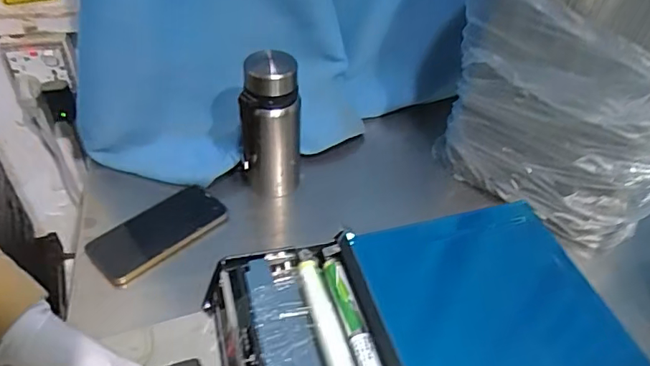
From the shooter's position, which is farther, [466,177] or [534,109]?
[466,177]

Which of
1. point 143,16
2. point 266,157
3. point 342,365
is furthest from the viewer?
point 143,16

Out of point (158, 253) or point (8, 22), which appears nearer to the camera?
point (158, 253)

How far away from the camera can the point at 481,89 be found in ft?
2.115

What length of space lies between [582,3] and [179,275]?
1.697ft

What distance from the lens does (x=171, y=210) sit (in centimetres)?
66.6

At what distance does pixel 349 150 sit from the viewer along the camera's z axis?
80.1cm

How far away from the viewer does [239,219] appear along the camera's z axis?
0.659 m

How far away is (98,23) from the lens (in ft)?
2.941

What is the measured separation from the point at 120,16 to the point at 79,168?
0.273m

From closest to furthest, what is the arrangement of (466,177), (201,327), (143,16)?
(201,327)
(466,177)
(143,16)

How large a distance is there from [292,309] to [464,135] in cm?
42.9

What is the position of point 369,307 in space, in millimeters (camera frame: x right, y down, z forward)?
(32, 90, 377)

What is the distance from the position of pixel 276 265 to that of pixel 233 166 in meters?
0.301

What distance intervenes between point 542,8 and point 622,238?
31.8cm

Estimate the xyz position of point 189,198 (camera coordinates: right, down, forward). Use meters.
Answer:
(-0.176, 0.020, 0.677)

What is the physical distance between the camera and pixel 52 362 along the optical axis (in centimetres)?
29.5

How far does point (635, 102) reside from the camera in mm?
494

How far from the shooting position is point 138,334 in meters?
0.426

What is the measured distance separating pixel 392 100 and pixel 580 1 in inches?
14.35

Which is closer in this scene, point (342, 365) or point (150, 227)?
point (342, 365)

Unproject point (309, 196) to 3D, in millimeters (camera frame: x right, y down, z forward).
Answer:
(-22, 20, 757)

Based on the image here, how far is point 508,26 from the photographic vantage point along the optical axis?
1.919ft
